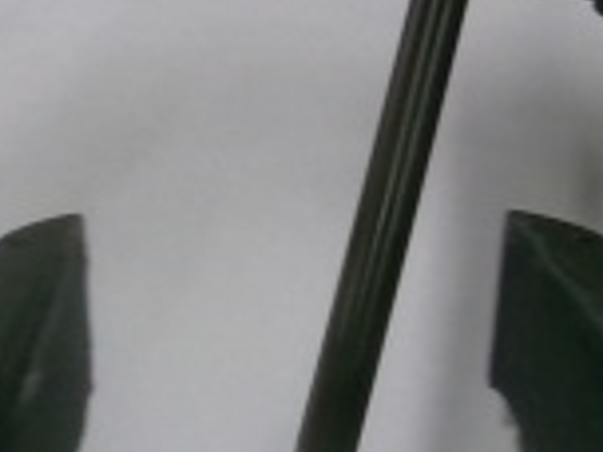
Question: In this picture, how far from the camera is the spot at pixel (474, 235) in cm?
Answer: about 29.9 centimeters

Question: Could you estimate how far the spot at pixel (101, 53) is from the camera in cm?
Answer: about 35.5 centimeters

Question: Quick one: how much further out is the spot at pixel (113, 81) than the spot at pixel (438, 422) in cm?
Answer: about 11.0 centimeters

Question: quick q: the spot at pixel (53, 124) under 18 centimeters from the cam? Yes or no?
Answer: no

